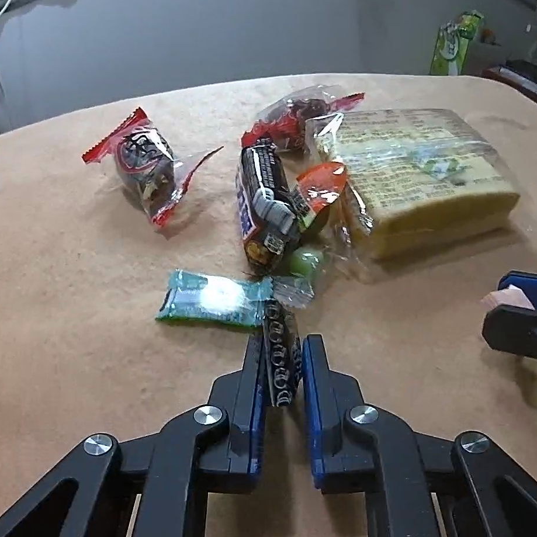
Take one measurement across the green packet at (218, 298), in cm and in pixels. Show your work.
True span ≈ 4.1 cm
Edge pixels: (166, 294), (263, 303)
Span in pixels = √((263 - 166)² + (303 - 294)²) = 97 px
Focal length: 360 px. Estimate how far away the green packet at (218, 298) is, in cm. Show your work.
Distance from the camera = focal length · true span / span in pixels = 360 · 4.1 / 97 = 15.2 cm
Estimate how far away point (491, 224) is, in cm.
18.1
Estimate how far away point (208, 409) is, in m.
0.078
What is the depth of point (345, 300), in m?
0.154
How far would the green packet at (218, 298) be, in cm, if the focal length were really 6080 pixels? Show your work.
Distance from the camera = focal length · true span / span in pixels = 6080 · 4.1 / 97 = 257.0 cm
